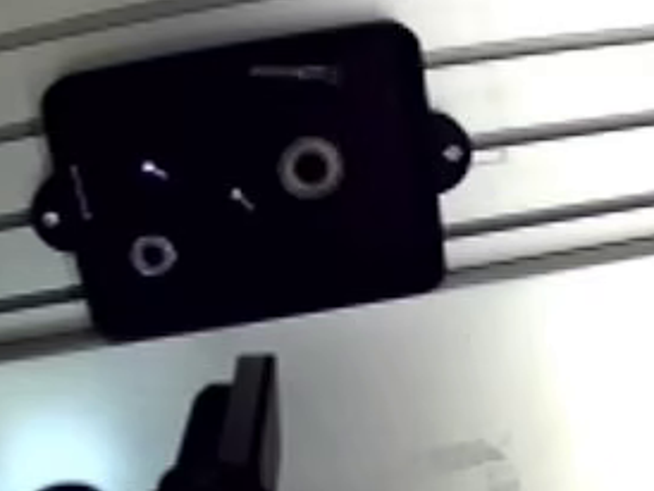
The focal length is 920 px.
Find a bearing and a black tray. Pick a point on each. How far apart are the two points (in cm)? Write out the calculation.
Bearing: at (309, 170), depth: about 48.7 cm
Black tray: at (361, 251), depth: about 50.5 cm
Gap across the image: about 5.1 cm
Depth gap = 50.5 - 48.7 = 1.8 cm
Straight-line distance = sqrt(gap across the image^2 + depth gap^2) = sqrt(5.1^2 + 1.8^2) = 5.4 cm
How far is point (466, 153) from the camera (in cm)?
49.2
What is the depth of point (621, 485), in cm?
59.5
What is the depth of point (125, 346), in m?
0.518
